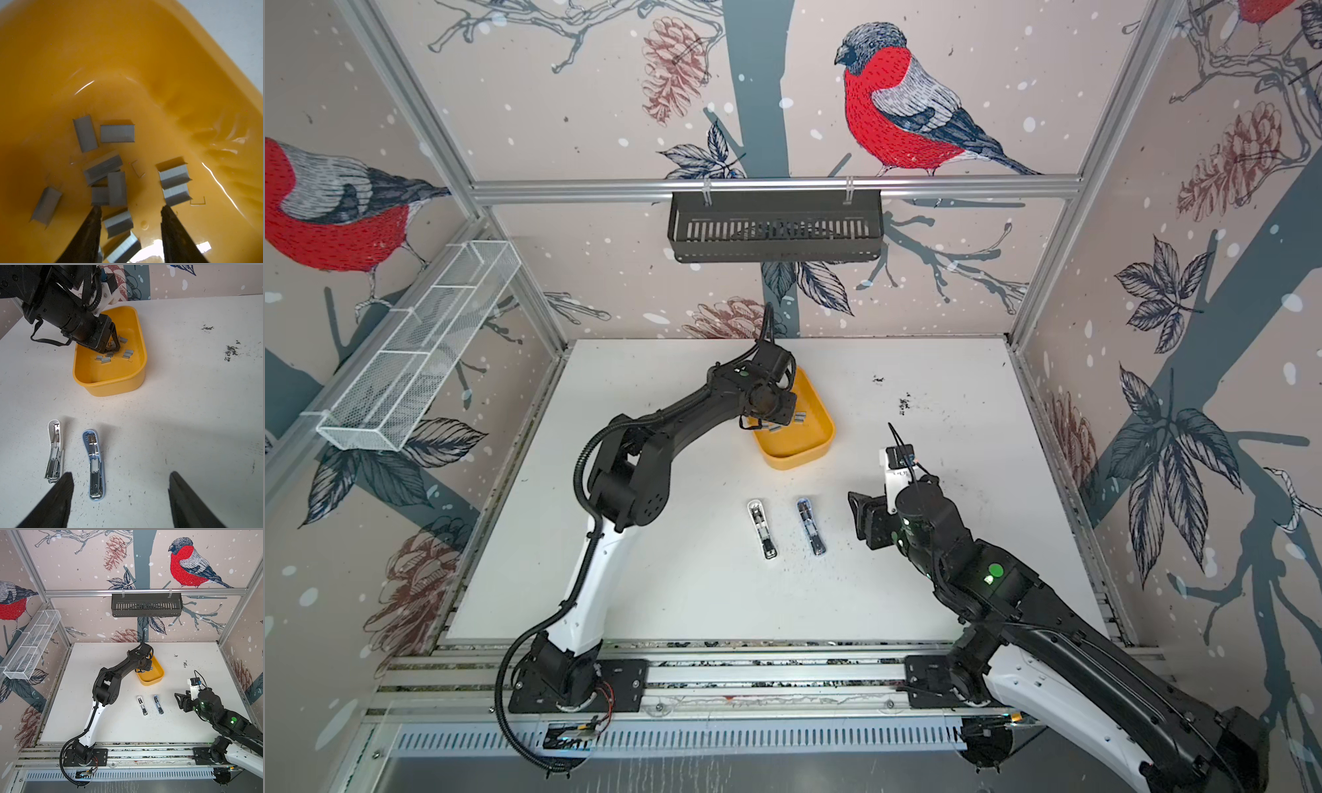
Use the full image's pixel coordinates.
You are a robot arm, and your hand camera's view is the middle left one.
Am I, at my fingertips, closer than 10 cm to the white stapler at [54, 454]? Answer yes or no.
no
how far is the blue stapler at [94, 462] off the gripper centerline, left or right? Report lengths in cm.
I'd say 4.5 cm left.
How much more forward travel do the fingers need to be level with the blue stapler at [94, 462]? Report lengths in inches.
4.8 in along the approach axis.
